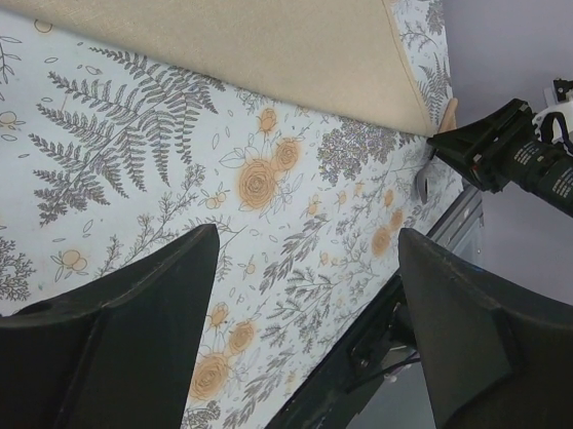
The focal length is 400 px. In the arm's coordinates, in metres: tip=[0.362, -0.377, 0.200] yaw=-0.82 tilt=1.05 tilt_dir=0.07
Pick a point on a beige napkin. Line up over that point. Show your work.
Beige napkin: at (284, 17)
Where the gripper would land: (113, 188)
Gap right in the image ~ 0.146 m
Gap up in the image ~ 0.135 m
Image right, in the arm's axes = (cos(yaw), sin(yaw)) = (cos(-0.82), sin(-0.82)) = (0.682, -0.731)
Image up, in the arm's axes = (-sin(yaw), cos(yaw)) = (0.731, 0.682)
Move = gap right * image right + gap up * image up = 0.146 * (0.682, -0.731) + 0.135 * (0.731, 0.682) = (0.198, -0.015) m
Goal = tip + move = (0.362, -0.377) + (0.198, -0.015) = (0.560, -0.392) m
Distance to move = sqrt(0.198**2 + (-0.015)**2) = 0.199 m
Lined up already (within 0.02 m)? 0.199 >= 0.02, so no
